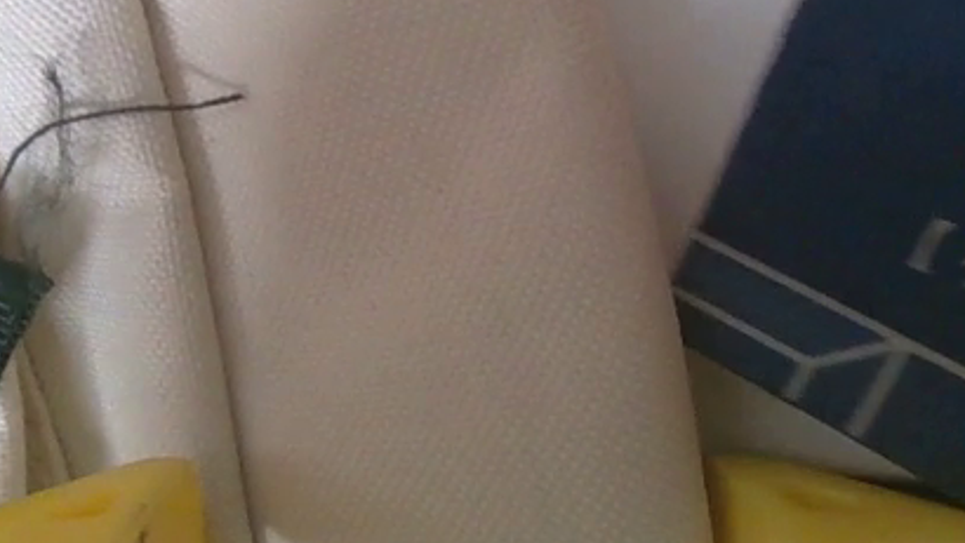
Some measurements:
Would tapping the navy book from the right move it closer to the middle of the image?
(A) no (B) yes
(B)
If someone crossed the navy book over to the gripper's opposite side, would it move right or left as seen by the camera?
(A) right (B) left
(B)
